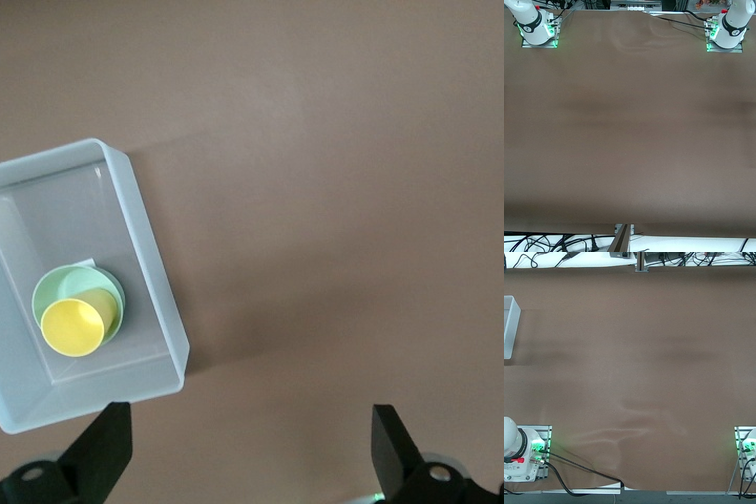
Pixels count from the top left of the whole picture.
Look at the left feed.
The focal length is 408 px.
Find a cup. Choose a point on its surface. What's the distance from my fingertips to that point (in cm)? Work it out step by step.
Where the fingertips would meet: pixel (253, 410), depth ≈ 16.4 cm
Cup: pixel (73, 326), depth ≈ 49.9 cm
Ahead = object depth − fingertip depth = 49.9 − 16.4 = 33.5 cm
Right of the fingertips ≈ -24.4 cm
Down from the fingertips ≈ 2.3 cm
Distance = √(ahead² + right² + down²) = √(33.5² + (-24.4)² + 2.3²) = 41.5 cm
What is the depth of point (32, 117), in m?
0.542
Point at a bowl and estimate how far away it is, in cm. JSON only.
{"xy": [54, 286], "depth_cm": 56.6}
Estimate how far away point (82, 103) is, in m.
0.541
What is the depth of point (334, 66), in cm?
54.2
